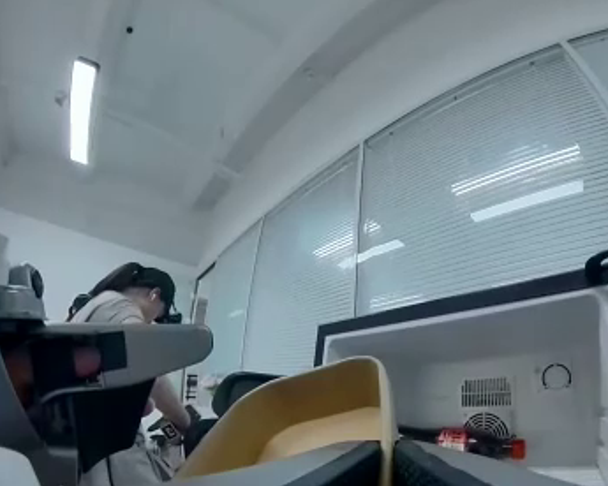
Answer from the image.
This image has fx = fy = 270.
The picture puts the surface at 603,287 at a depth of 5 inches.
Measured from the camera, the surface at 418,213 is 38 inches away.
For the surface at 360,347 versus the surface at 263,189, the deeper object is the surface at 263,189.
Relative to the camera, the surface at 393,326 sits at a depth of 12 inches.
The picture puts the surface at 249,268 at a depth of 85 inches.
